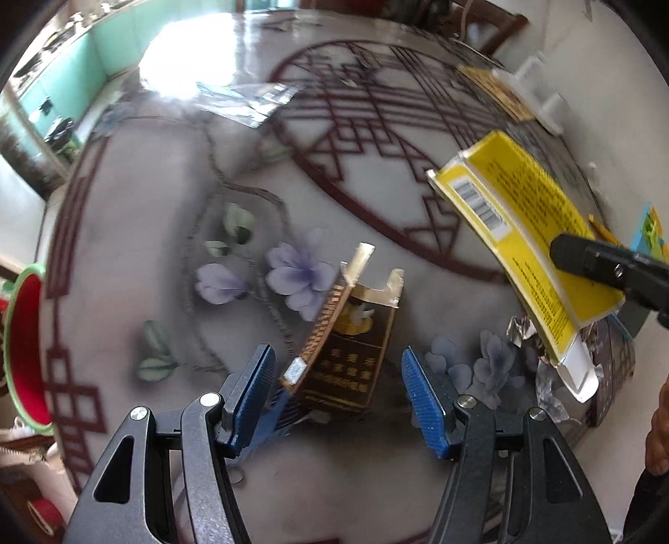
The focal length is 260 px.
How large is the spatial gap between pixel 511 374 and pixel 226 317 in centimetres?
22.6

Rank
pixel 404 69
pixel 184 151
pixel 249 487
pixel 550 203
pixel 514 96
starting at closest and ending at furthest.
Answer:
1. pixel 550 203
2. pixel 249 487
3. pixel 184 151
4. pixel 404 69
5. pixel 514 96

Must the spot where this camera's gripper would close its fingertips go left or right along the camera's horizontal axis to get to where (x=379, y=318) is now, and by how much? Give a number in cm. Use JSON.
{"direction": "right", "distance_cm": 2.4}

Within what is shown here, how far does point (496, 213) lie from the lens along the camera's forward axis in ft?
0.351

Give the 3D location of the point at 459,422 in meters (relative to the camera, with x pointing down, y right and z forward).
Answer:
(0.045, 0.040, 0.067)

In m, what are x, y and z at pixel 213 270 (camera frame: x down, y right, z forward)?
(-0.008, -0.078, 0.154)

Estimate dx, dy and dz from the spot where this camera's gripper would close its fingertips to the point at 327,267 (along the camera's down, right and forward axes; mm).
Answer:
(-44, -4, 37)

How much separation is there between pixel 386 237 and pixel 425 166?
9.2cm

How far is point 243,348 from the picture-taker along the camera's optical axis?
0.145 meters

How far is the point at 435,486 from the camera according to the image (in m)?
0.138

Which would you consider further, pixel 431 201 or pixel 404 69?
pixel 404 69

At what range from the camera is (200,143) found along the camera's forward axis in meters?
0.178

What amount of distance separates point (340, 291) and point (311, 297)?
36 millimetres

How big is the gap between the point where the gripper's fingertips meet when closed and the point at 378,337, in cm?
2.4

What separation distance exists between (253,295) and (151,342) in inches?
3.05

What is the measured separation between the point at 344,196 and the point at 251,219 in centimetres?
6.9

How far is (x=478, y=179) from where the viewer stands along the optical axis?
4.41 inches

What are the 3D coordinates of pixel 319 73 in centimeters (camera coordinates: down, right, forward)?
(-24.8, -1.8, 23.1)

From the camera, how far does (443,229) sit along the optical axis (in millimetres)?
194

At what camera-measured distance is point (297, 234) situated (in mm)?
170

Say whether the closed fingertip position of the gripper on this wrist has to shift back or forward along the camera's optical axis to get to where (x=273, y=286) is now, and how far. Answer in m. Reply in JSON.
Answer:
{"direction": "forward", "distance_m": 0.028}

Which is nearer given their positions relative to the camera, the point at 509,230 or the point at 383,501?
the point at 509,230

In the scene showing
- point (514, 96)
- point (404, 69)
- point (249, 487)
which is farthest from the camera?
point (514, 96)

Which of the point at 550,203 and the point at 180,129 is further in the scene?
the point at 180,129

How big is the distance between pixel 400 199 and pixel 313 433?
18.0 centimetres

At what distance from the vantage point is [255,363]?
3.87 inches

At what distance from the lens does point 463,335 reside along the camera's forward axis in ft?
0.566
